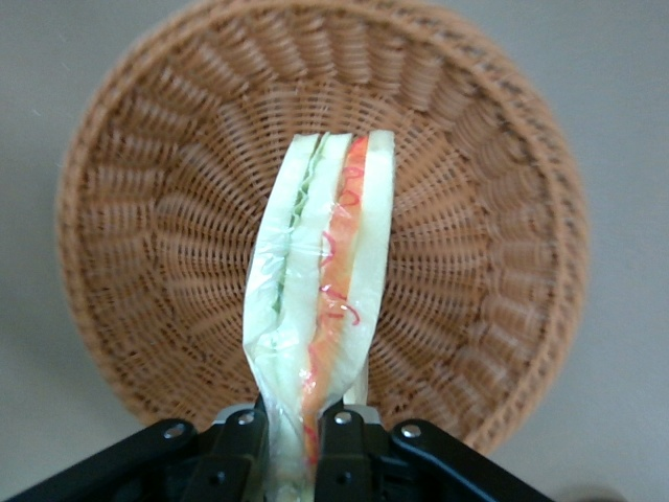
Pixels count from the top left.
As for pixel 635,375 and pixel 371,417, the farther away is pixel 635,375.
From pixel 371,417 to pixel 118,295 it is 20.5 centimetres.
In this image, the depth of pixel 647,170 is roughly 23.6 centimetres.
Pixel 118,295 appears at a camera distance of 26.1 centimetres.
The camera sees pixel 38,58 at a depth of 26.7 centimetres.
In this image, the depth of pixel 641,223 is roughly 24.2 centimetres.
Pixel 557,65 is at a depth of 23.0 centimetres.
